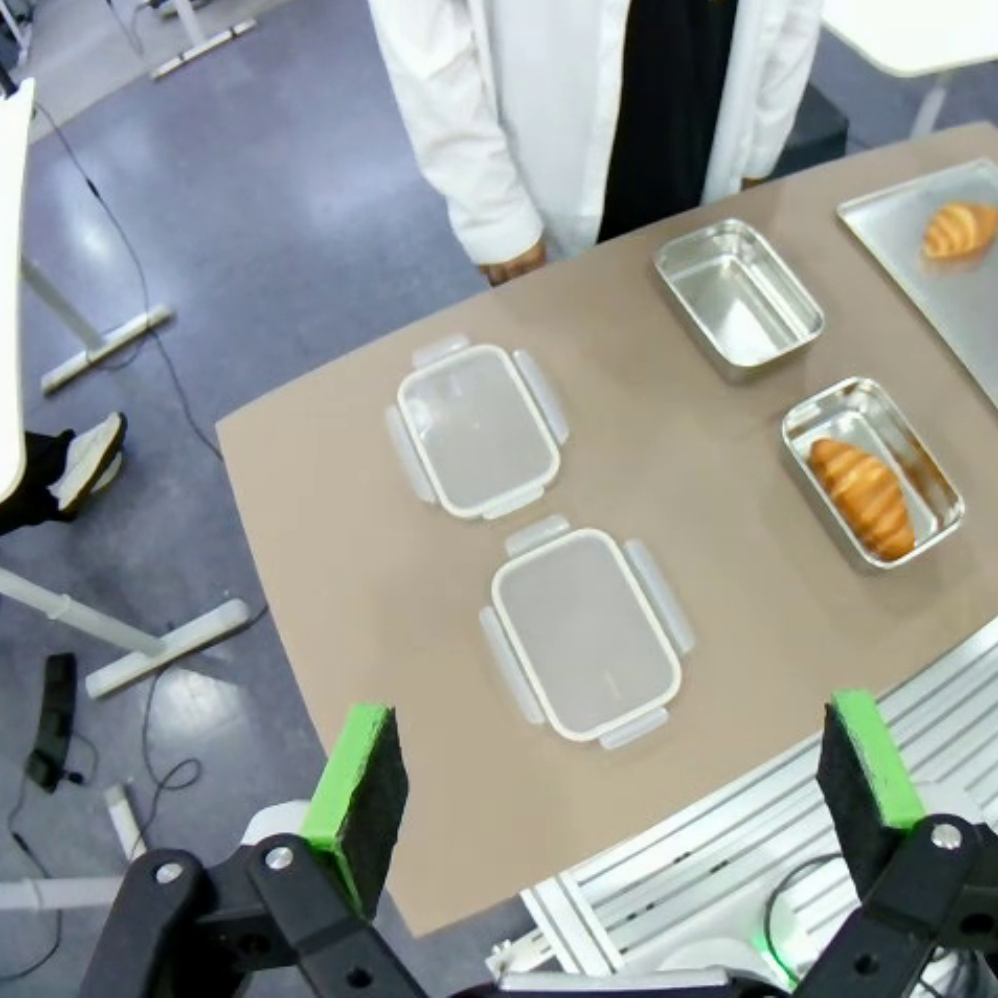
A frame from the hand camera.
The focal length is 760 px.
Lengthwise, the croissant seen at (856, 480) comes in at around 0.13 m.
